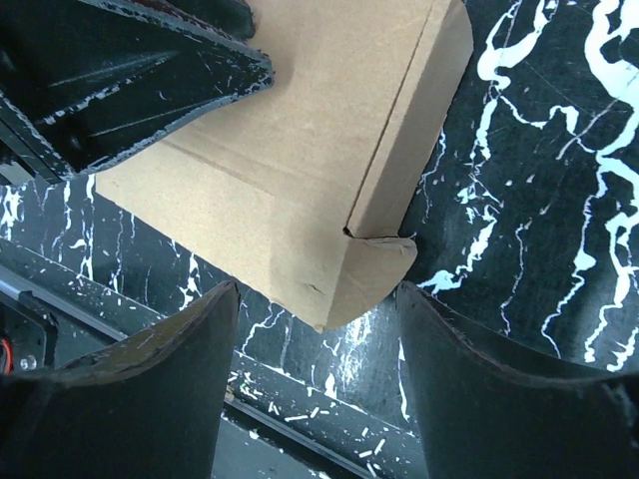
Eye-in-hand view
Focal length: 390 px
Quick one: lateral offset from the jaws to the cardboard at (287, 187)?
Left: 13 mm

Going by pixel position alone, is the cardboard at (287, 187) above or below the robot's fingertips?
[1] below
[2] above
[2] above

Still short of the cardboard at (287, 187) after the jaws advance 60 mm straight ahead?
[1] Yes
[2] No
[2] No

